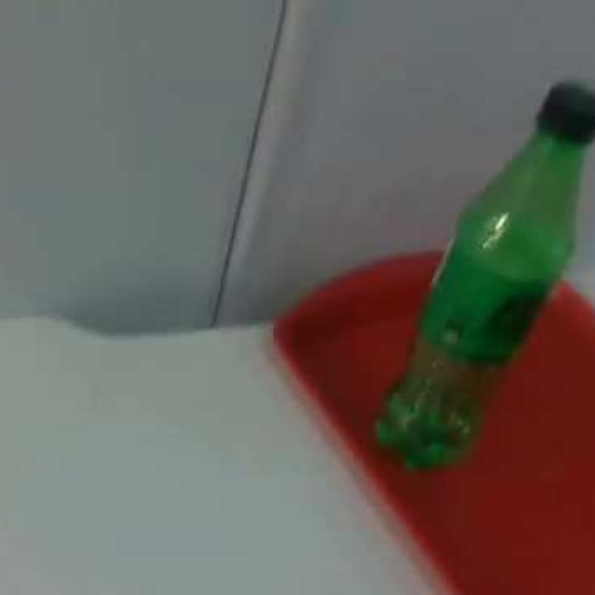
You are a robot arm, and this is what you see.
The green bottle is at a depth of 22.2 inches.
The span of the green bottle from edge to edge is 2.3 inches.
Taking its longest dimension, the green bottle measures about 10.0 inches.
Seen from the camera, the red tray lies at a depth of 24.9 inches.
